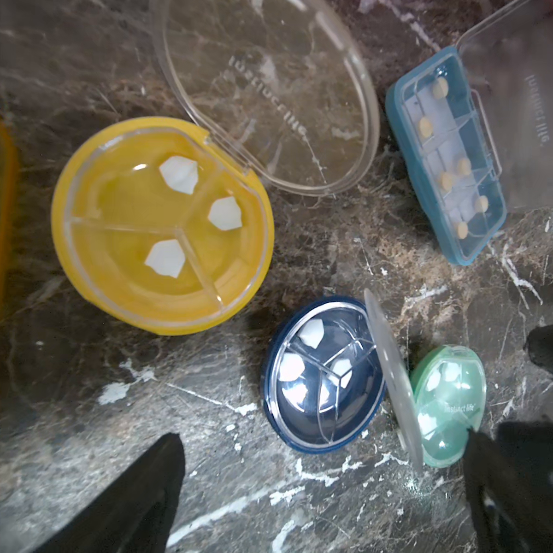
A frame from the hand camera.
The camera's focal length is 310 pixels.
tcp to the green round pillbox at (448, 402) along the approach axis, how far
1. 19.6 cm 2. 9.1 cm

2.

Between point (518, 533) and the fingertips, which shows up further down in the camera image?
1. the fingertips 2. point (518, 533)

2.

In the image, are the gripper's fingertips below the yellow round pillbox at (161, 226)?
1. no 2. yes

2.

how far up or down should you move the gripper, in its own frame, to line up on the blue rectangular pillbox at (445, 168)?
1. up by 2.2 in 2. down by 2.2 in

1.

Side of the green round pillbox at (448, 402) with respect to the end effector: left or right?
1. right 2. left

1.

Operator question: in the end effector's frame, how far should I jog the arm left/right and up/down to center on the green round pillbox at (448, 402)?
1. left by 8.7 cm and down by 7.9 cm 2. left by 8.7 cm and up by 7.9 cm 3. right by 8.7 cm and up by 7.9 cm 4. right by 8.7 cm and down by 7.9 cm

4.

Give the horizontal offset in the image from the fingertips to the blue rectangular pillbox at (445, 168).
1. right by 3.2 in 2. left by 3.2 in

1.

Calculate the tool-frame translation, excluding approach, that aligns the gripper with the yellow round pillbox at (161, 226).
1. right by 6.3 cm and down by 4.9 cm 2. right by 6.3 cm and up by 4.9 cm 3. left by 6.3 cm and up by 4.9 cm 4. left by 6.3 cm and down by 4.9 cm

3.

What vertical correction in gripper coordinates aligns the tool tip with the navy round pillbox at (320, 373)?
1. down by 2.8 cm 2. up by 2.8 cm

1.

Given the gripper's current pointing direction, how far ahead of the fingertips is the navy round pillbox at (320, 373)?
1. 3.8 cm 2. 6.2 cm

2.

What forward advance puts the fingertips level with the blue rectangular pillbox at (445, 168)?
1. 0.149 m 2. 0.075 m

1.

